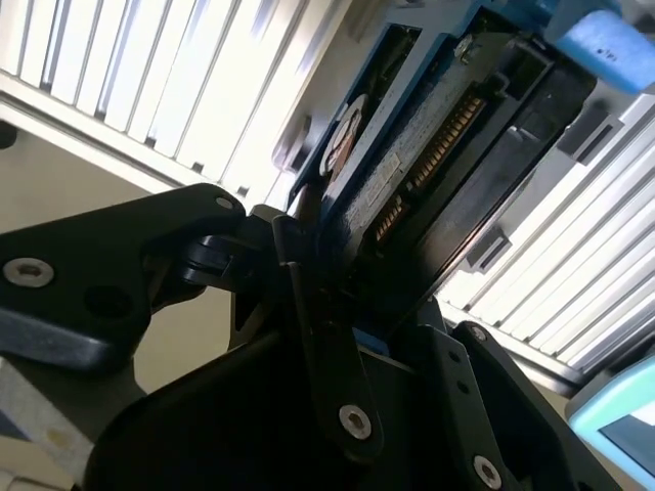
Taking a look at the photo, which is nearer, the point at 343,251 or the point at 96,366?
the point at 96,366

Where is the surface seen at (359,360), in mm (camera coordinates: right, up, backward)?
(6, -21, -77)

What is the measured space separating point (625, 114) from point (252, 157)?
28.5 centimetres

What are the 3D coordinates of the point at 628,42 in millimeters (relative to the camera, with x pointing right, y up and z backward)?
(55, 38, -74)

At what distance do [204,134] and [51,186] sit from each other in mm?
1154

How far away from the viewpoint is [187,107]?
0.303m

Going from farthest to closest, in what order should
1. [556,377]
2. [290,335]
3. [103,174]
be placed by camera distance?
1. [103,174]
2. [556,377]
3. [290,335]

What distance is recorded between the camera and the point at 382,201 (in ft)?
0.352

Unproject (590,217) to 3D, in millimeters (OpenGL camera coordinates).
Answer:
(224, 27, -342)

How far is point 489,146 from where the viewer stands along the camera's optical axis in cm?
9.0

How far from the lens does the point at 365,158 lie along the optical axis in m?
0.125

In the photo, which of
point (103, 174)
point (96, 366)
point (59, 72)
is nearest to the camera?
point (96, 366)

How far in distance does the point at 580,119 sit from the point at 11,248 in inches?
13.34

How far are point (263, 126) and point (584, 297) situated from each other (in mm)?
336

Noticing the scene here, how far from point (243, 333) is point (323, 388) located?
0.038 meters

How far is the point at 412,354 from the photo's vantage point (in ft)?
0.325

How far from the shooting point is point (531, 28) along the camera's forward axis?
0.092 m

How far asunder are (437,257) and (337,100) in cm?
21.8

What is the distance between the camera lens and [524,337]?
1.340 ft

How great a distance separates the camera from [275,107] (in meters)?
0.302

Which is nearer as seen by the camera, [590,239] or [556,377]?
[590,239]

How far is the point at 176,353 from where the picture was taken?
4.974 ft

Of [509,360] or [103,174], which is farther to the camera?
[103,174]
